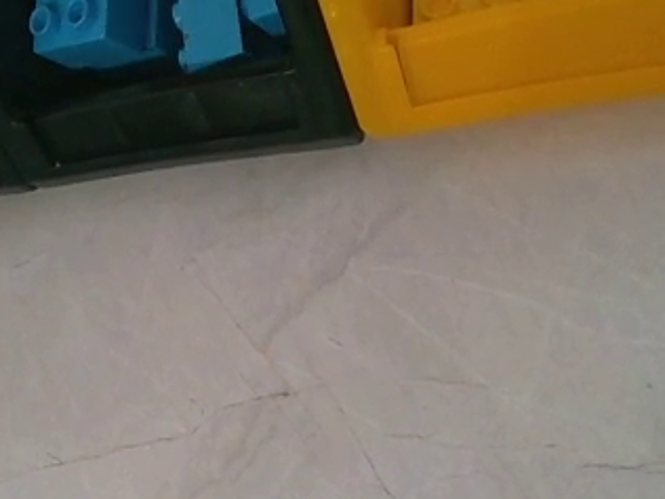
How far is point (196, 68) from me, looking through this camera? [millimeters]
257
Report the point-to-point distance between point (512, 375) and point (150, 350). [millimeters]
122
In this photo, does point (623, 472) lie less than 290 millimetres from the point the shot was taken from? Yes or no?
yes
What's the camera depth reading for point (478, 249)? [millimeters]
247
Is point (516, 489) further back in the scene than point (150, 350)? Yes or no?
no
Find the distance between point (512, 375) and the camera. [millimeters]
238
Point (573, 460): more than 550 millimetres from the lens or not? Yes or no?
no
